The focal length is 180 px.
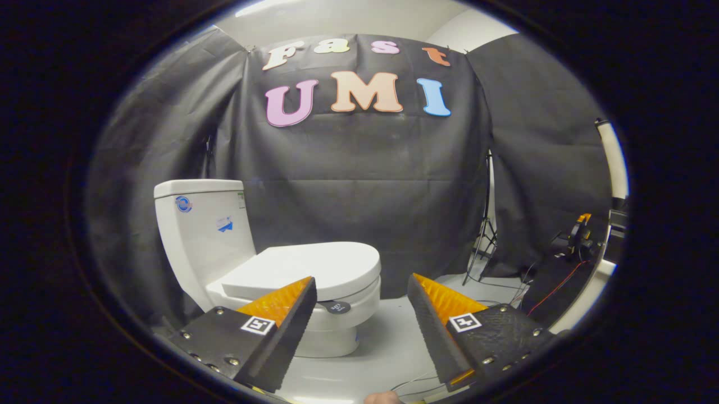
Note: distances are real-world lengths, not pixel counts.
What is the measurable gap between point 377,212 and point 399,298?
571mm

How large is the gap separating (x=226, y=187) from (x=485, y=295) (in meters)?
1.365

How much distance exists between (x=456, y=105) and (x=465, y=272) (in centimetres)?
123.2

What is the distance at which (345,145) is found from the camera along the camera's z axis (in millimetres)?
808

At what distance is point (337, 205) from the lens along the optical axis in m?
0.834

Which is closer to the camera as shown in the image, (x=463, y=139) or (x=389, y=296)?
(x=463, y=139)

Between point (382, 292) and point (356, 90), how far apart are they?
1.218m

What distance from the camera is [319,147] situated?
80.7cm

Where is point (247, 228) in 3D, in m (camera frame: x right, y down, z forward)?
(-0.447, 0.084, 0.603)

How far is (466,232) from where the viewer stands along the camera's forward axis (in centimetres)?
92.8

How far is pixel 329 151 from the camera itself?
0.811 meters

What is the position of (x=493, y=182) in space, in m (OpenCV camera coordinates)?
(0.824, -0.201, 0.960)

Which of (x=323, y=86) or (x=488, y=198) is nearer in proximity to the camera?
(x=323, y=86)

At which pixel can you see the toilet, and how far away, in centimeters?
(224, 252), 44.3 centimeters

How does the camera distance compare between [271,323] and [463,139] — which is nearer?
[271,323]

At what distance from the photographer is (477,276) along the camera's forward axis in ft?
3.320

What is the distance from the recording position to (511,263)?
923mm

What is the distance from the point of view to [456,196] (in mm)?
840
